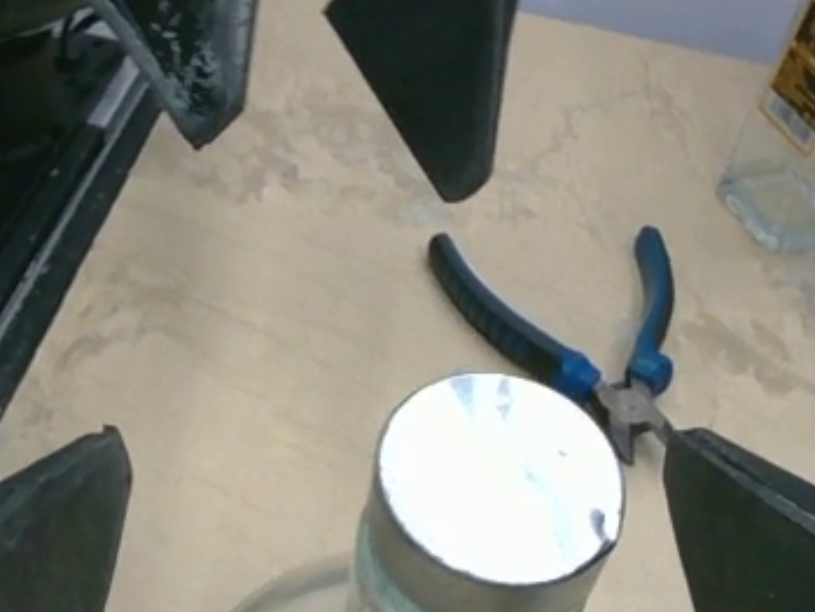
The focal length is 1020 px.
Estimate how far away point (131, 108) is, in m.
0.555
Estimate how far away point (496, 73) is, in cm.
26.4
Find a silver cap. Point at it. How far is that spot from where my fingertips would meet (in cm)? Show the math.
Where the fingertips would meet: pixel (397, 449), depth: about 14.6 cm
Silver cap: pixel (493, 503), depth: about 12.7 cm
Ahead = object depth - fingertip depth = 12.7 - 14.6 = -1.9 cm
Right of the fingertips: about 1.2 cm
Down from the fingertips: about 0.2 cm
Total distance = sqrt(ahead^2 + right^2 + down^2) = sqrt((-1.9)^2 + 1.2^2 + 0.2^2) = 2.3 cm
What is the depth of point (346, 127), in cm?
57.7
